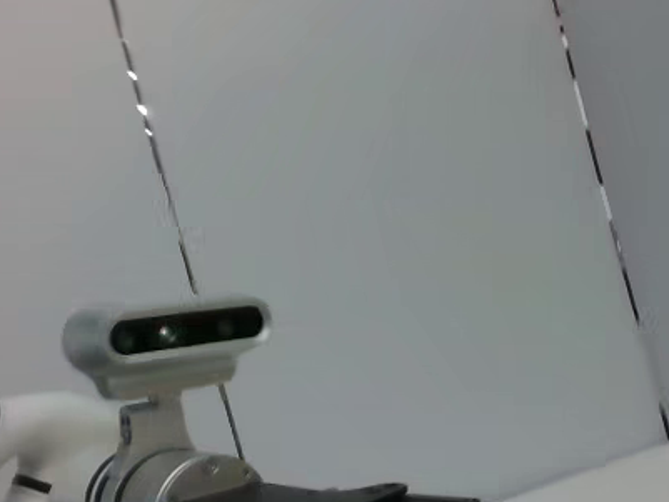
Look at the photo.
> how far away is the spot at [603, 159] from the camera in this shot
(Unit: mm) Return JSON.
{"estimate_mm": 958}
> Can you tell if the spot at [651, 17] is more than 2000 millimeters away from the camera? Return JSON.
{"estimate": false}
> how far between the spot at [511, 416] and the spot at [145, 77]
(Unit: mm) Return JSON.
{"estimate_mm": 455}
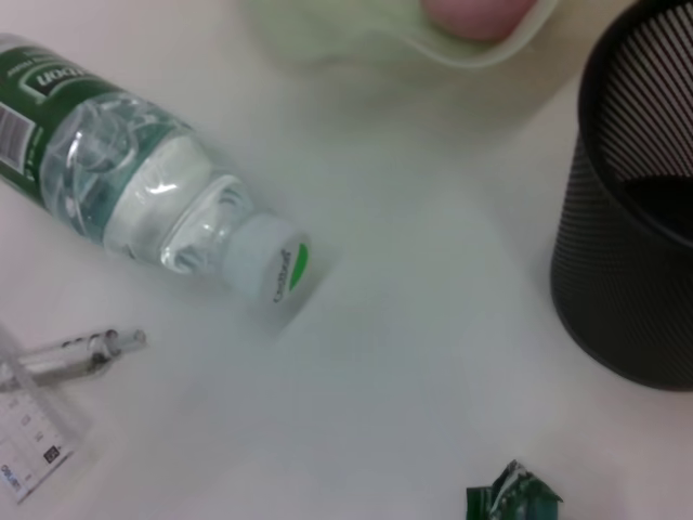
> how far away is the spot at [14, 219] from the camera in this shot
(Unit: mm) Return JSON.
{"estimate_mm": 307}
> Can you tell if the spot at [470, 121] is more than 600 millimeters away from the camera? Return JSON.
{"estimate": false}
> how far between the spot at [321, 430] and the spot at [470, 121]
(Unit: mm) Return JSON.
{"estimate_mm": 143}
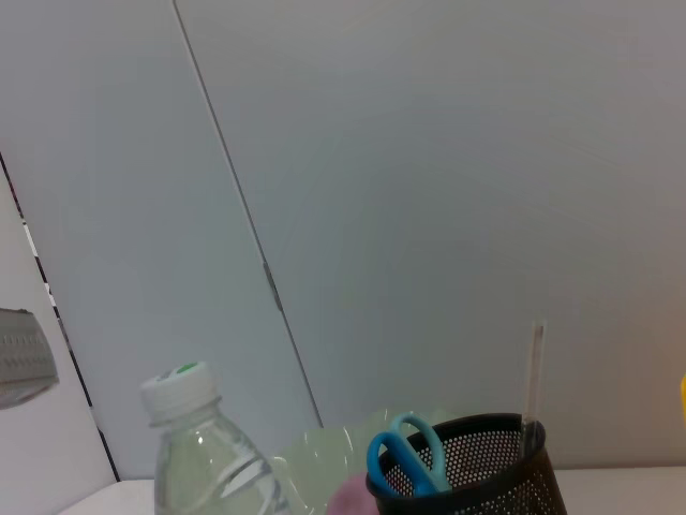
> how far away is the spot at [474, 113] from the camera in this shot
(Unit: mm) Return JSON.
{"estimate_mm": 450}
> Can you tell if the spot at [496, 481] is more than 200 millimeters away from the camera? Return JSON.
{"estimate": true}
> how far between the spot at [76, 450] and the spot at [152, 147]
(Unit: mm) Return JSON.
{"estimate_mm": 432}
